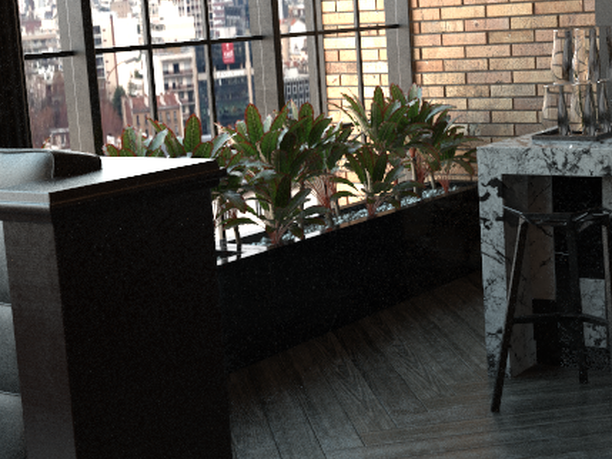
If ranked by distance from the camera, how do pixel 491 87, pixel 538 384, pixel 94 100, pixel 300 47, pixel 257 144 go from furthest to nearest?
pixel 491 87
pixel 300 47
pixel 257 144
pixel 94 100
pixel 538 384

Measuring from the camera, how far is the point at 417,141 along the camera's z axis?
6382 mm

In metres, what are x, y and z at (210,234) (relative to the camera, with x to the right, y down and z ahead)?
(-0.20, 0.01, 2.65)

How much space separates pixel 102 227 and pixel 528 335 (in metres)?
2.89

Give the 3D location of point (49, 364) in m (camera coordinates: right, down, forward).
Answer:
(-0.48, 0.25, 2.38)

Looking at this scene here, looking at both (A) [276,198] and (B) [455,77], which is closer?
(A) [276,198]

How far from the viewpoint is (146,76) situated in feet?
18.2

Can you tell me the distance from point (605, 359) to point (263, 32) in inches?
94.2

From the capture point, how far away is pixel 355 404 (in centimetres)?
469

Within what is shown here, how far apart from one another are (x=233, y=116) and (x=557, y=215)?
2210 millimetres

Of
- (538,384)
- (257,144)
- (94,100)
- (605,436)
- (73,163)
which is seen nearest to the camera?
(73,163)

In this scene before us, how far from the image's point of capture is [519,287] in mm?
4886

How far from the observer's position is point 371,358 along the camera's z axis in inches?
208

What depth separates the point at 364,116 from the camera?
20.5 ft

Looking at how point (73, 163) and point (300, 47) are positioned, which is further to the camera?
point (300, 47)

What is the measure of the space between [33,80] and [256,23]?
1.42 m

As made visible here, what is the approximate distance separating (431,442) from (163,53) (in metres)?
2.31

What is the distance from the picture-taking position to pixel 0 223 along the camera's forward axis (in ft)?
8.43

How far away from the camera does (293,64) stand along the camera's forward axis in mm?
6387

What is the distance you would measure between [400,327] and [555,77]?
147 cm

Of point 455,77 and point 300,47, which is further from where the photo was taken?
point 455,77

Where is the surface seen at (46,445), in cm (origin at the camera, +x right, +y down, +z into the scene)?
(-49, 41, 243)

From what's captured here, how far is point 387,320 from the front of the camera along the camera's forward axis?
19.4ft
